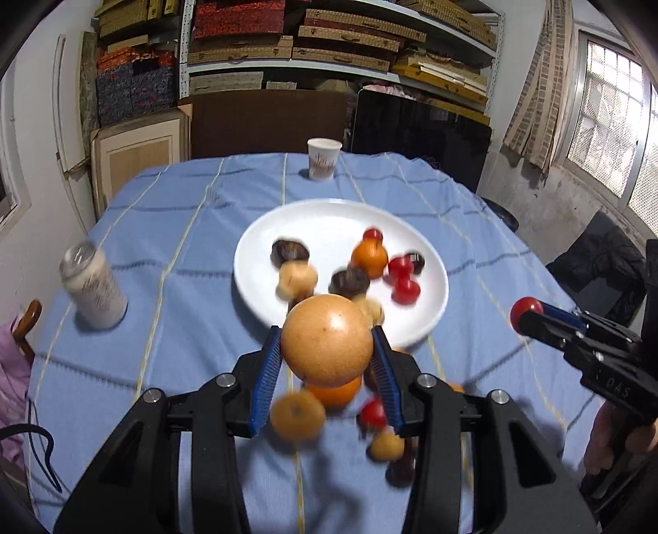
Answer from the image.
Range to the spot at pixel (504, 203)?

139.3 cm

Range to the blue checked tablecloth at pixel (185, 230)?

35.2 cm

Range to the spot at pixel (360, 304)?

22.9 cm

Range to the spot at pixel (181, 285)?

26.7 cm

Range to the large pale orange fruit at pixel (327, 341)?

10.0 cm

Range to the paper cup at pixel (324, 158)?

48.6 cm

